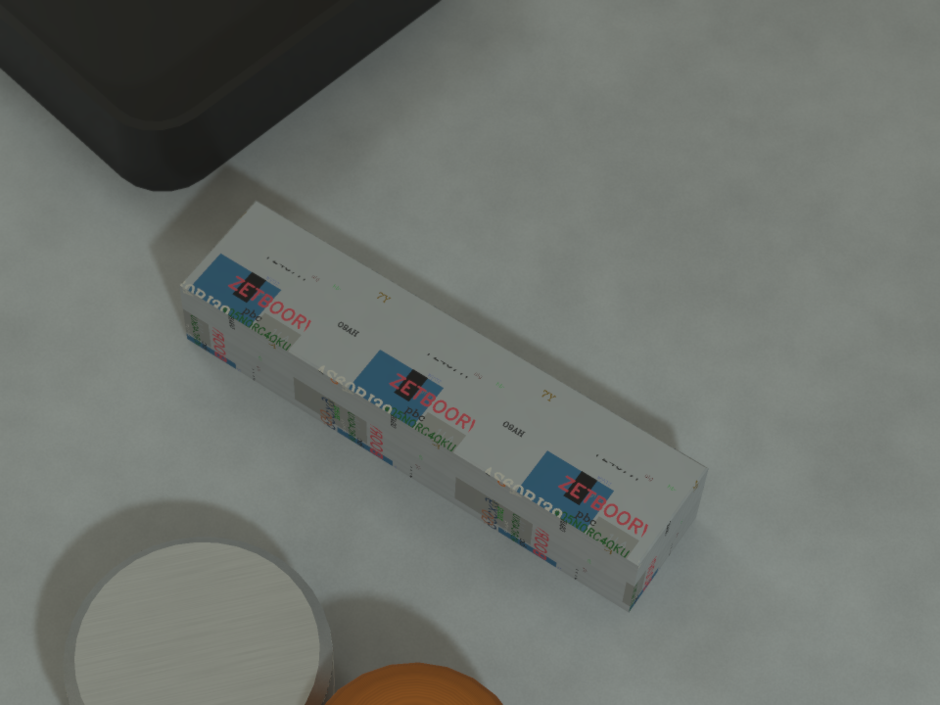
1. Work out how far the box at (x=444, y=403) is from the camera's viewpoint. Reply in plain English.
Looking through the camera, the box at (x=444, y=403) is about 761 mm away.
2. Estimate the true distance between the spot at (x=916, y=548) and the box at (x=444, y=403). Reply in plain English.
The distance from the spot at (x=916, y=548) to the box at (x=444, y=403) is 171 mm.
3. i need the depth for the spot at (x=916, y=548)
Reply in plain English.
From where the picture was taken, the spot at (x=916, y=548) is about 780 mm away.
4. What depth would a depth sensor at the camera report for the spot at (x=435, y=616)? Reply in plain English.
The distance between the camera and the spot at (x=435, y=616) comes out to 761 mm.
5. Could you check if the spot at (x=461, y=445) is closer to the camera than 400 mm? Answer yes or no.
No.
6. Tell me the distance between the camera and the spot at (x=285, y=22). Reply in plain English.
From where the picture was taken, the spot at (x=285, y=22) is about 888 mm away.
